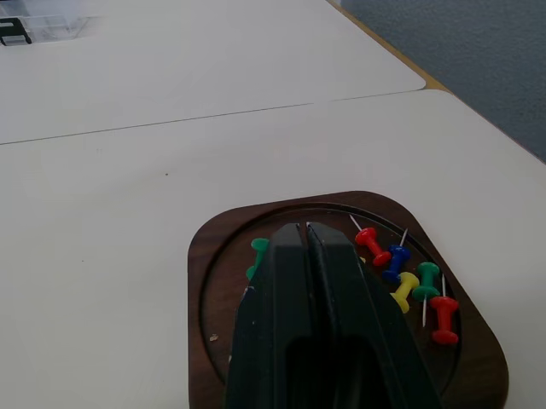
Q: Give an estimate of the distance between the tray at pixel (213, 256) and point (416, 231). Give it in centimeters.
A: About 9.2 cm.
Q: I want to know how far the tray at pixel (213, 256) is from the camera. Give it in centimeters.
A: About 13.9 cm from the camera.
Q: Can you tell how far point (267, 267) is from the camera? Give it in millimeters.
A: I'd estimate 71 mm.
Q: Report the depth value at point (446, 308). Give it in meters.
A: Close to 0.126 m.
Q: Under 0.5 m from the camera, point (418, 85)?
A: Yes
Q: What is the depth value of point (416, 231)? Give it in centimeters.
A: It's 15.4 cm away.
